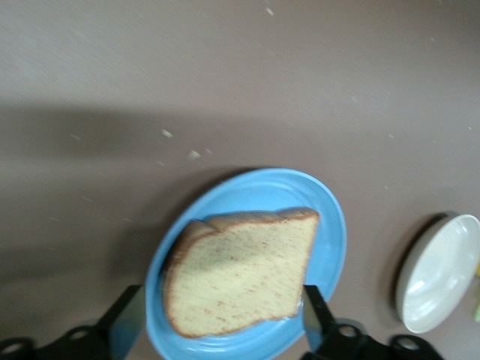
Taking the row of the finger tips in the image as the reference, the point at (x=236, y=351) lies below it.
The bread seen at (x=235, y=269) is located 7.6 centimeters from the end effector's fingertips.
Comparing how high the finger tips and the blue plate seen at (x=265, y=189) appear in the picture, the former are lower.
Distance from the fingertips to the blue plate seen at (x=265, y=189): 10.7 centimeters.
